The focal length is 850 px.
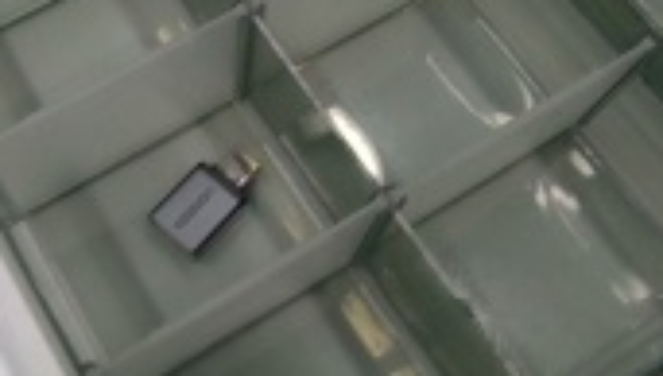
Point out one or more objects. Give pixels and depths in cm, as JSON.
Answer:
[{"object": "box", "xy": [261, 44], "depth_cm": 17.2}]

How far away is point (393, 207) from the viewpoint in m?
0.16

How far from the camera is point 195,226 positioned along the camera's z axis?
0.19 metres

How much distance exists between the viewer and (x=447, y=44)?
0.22 metres

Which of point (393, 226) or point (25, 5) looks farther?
point (25, 5)

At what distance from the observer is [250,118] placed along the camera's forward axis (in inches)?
8.02

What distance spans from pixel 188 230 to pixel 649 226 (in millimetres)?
105

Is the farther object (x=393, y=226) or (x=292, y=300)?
(x=292, y=300)

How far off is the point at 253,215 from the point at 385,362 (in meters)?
0.04

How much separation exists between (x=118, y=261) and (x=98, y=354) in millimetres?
22

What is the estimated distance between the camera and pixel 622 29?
0.604ft

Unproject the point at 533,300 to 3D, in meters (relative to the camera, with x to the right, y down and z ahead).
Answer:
(0.043, 0.025, 0.200)

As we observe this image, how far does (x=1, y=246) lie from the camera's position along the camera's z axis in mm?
149

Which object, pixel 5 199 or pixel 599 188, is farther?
pixel 599 188

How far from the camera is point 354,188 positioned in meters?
0.17

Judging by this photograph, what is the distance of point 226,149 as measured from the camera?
0.659ft

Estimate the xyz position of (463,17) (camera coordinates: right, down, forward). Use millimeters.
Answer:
(32, -43, 221)
